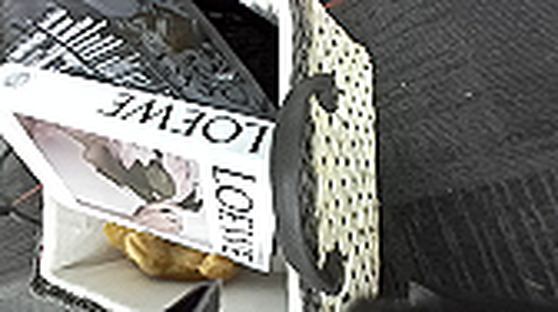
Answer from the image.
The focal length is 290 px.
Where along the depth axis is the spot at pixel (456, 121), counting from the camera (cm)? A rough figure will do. 29
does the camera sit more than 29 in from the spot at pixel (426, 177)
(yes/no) no
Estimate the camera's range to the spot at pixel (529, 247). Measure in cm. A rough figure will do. 25
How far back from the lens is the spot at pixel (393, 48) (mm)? 320
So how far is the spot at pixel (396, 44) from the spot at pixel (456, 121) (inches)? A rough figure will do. 4
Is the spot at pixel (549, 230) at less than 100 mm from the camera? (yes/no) no
